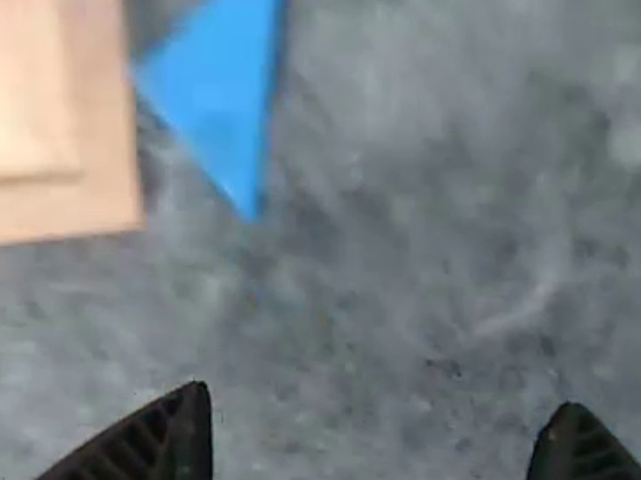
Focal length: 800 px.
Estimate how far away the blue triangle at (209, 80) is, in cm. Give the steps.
Physical size ≈ 2.5 cm
Edges: (134, 70), (275, 90)
Size in pixels = sqrt((275 - 134)^2 + (90 - 70)^2) = 142 px
Distance = focal length * physical size / size in pixels = 800 * 2.5 / 142 = 14.1 cm
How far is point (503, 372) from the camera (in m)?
0.16
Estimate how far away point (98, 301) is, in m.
0.15
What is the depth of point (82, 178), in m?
0.14
